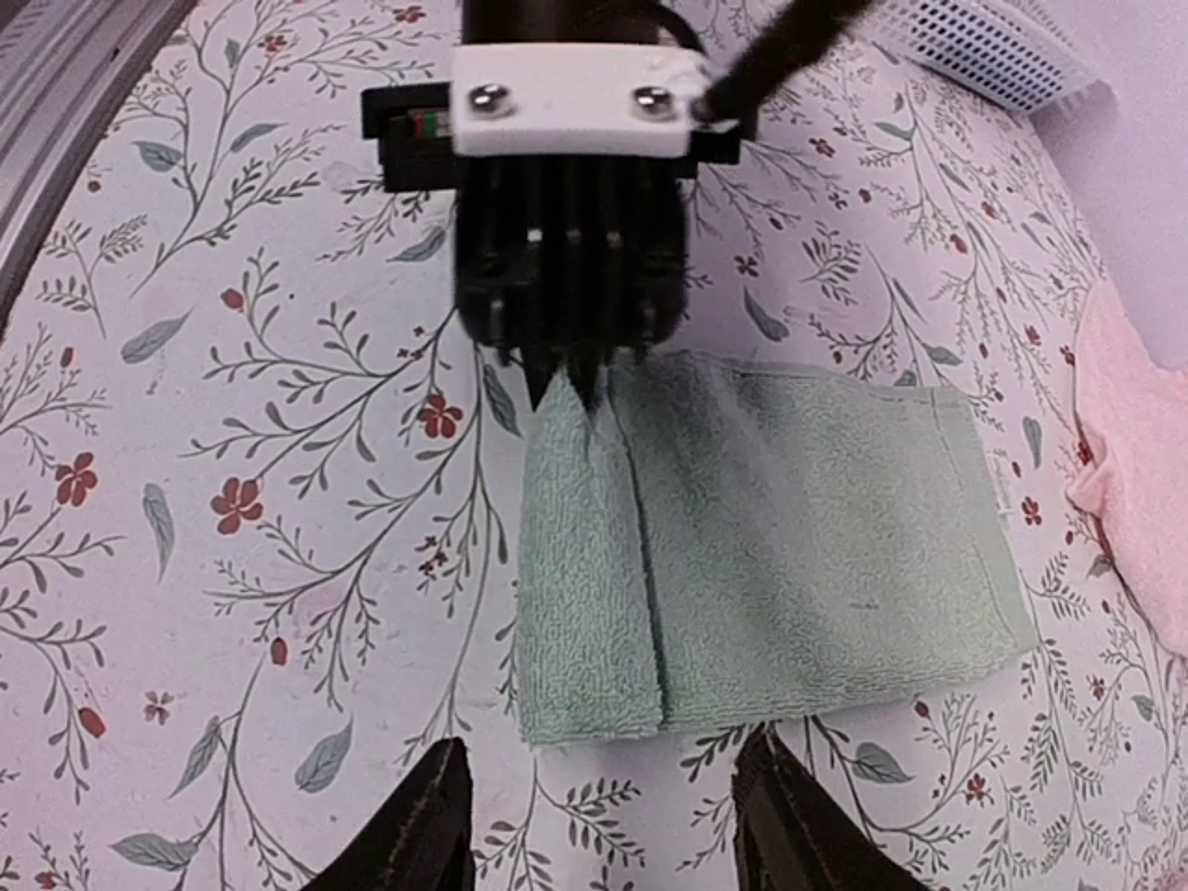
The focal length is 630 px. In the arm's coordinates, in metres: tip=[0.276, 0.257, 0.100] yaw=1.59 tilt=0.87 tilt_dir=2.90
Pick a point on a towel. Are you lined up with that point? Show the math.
Towel: at (756, 542)
Spot straight below the gripper: (528, 736)
Error right in the picture ≈ 0.080 m
Error up in the picture ≈ 0.060 m
Picture right, in the arm's axes = (cos(yaw), sin(yaw)) = (cos(1.59), sin(1.59)) = (-0.019, 1.000)
Picture up, in the arm's axes = (-sin(yaw), cos(yaw)) = (-1.000, -0.019)
Move = error right * picture right + error up * picture up = 0.080 * (-0.019, 1.000) + 0.060 * (-1.000, -0.019) = (-0.062, 0.079) m
New position = tip + move = (0.276, 0.257) + (-0.062, 0.079) = (0.214, 0.336) m
Length of the move = sqrt((-0.062)^2 + 0.079^2) = 0.100 m
Lined up (within 0.02 m)? 0.100 >= 0.02, so no
